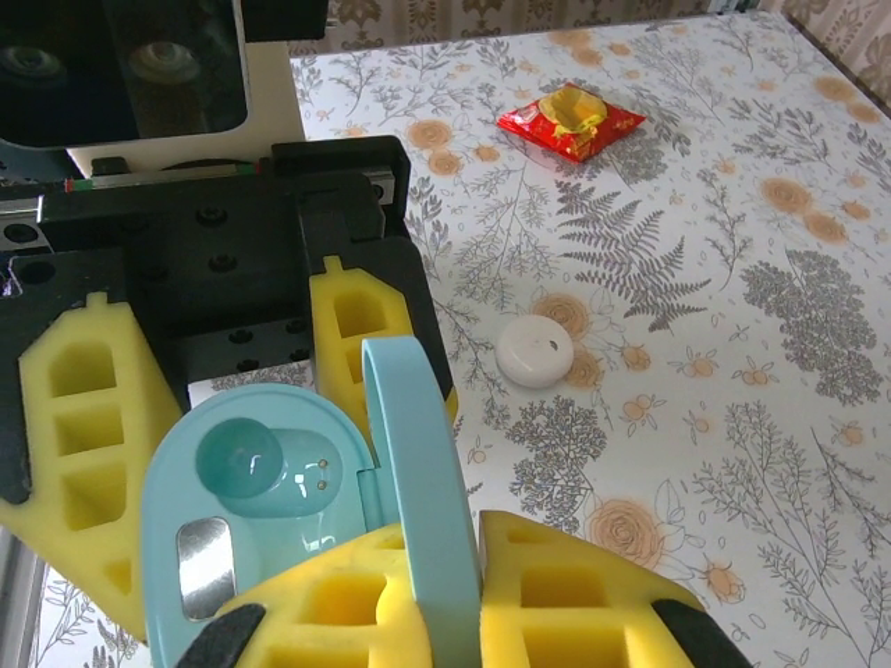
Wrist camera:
* **estimated width of the small round white disc:** 0.050 meters
* **the small round white disc located at (536, 350) / the raised lid located at (418, 459) distance:** 0.278 meters
* **depth order the small round white disc vs the raised lid - farther:** the small round white disc
